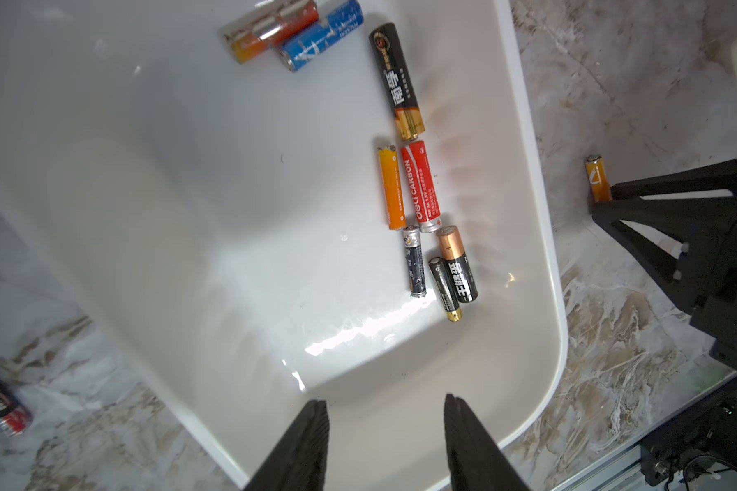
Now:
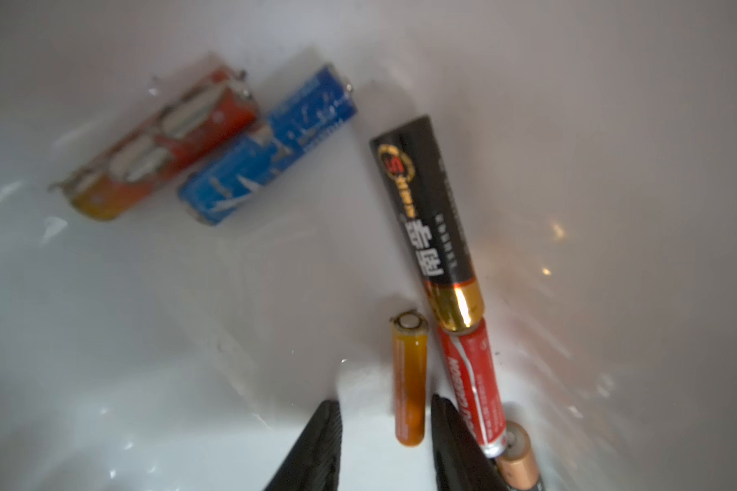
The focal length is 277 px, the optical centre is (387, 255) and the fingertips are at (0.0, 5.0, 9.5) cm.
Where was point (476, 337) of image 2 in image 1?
[418, 145]
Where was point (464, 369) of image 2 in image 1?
[413, 166]
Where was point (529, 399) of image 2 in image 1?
[455, 203]
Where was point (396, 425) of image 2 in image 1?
[382, 214]
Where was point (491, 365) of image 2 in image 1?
[427, 166]
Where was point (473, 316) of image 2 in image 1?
[417, 130]
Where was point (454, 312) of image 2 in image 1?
[408, 124]
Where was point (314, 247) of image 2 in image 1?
[340, 94]
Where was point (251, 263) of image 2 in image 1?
[308, 100]
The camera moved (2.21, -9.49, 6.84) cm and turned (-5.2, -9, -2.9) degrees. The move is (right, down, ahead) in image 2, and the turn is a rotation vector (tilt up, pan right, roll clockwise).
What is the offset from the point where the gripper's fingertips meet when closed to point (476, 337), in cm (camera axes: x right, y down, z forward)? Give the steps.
In image 1: (418, 145)
Lens distortion: small, but non-square pixels can throw off triangulation
Depth by eye ≈ 8.0 cm
Right of the camera ≈ 2.6 cm
Down from the camera ≈ 2.2 cm
From the fingertips = (right, down, depth) - fingertips = (2.6, 2.2, 8.0) - (0.0, 5.0, 9.5) = (2.6, -2.8, -1.5) cm
Is that point where the fingertips would close? no
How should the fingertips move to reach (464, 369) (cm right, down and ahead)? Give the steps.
In image 1: (413, 166)
Lens distortion: small
Without the rotation = (413, 166) rotated by (5.2, 9, 2.9) degrees = (465, 137)
Shift in y = 137 - 369 = -232 px
Pixels from centre = 137 - 255 = -118 px
Depth = (focal length × move down - pixels from centre × move ahead) / shift = (277 × (-9.49) - (-118) × 6.84) / (-232) = (-2628.73 - (-807.12)) / (-232) = -1821.61 / (-232) = 7.9 cm
Right of the camera ≈ 2.2 cm
Down from the camera ≈ 3.0 cm
From the fingertips = (right, down, depth) - fingertips = (2.2, 3.0, 7.9) - (0.0, 5.0, 9.5) = (2.2, -2.0, -1.6) cm
Is that point where the fingertips would close? no
